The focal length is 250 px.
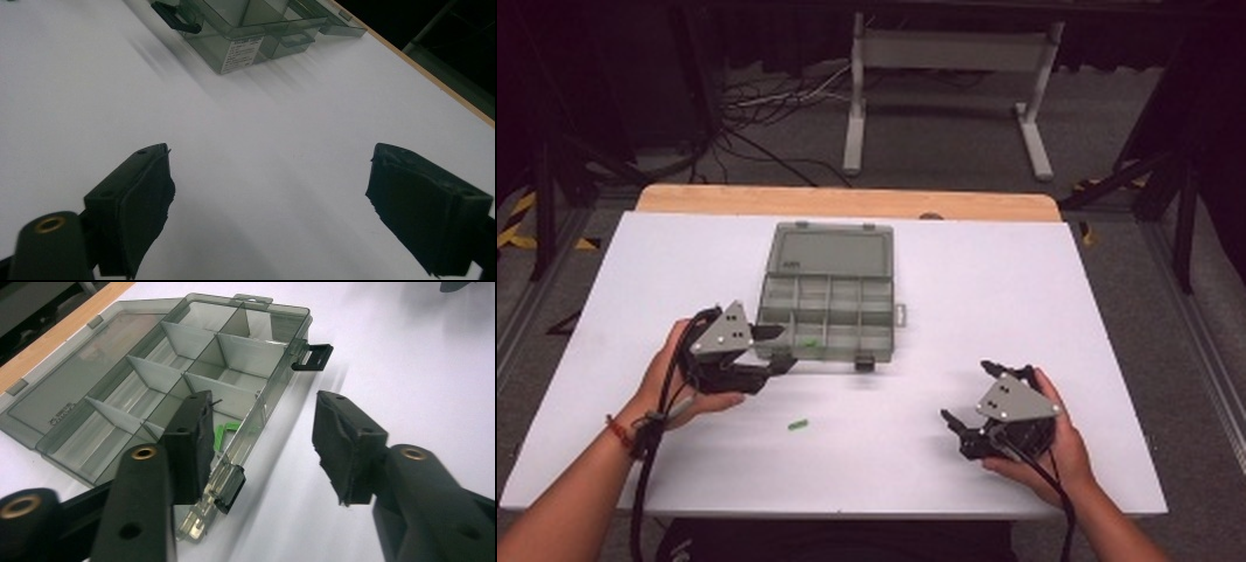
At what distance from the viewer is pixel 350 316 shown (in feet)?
0.861

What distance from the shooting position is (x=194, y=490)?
0.085 meters

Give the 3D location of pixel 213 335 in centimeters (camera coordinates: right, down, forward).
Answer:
(-2.8, -7.3, 21.3)

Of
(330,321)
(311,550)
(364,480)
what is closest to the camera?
(364,480)

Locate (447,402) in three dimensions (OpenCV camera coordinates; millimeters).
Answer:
(150, -14, 188)

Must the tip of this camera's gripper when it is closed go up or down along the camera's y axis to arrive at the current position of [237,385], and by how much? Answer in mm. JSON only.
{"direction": "up", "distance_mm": 29}

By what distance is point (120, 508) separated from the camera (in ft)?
0.185

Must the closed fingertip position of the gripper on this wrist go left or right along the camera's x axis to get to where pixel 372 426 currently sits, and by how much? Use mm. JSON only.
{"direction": "right", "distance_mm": 36}

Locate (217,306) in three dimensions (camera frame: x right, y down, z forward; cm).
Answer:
(-3.0, -11.5, 25.3)

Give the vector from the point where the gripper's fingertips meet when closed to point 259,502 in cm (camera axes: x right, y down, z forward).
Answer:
(0.4, 5.8, 6.2)

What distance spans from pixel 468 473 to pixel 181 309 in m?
0.272

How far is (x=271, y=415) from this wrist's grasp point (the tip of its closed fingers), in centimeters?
10.1

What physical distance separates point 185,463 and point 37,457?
219 millimetres

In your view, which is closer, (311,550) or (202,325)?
(311,550)

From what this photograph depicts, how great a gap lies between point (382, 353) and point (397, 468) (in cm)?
19.1

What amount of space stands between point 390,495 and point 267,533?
102 millimetres

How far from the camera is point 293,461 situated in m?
0.181

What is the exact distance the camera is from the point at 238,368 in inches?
9.38

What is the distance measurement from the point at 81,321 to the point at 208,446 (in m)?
0.414

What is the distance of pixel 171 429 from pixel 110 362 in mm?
249

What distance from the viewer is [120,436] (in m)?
0.219

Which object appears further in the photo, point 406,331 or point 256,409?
point 406,331

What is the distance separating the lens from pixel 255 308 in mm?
234

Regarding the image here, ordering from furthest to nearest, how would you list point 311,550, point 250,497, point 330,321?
point 330,321
point 250,497
point 311,550

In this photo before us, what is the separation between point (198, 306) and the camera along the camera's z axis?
26.2 centimetres

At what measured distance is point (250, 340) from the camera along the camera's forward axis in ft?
0.660

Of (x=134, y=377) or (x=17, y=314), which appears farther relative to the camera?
(x=17, y=314)
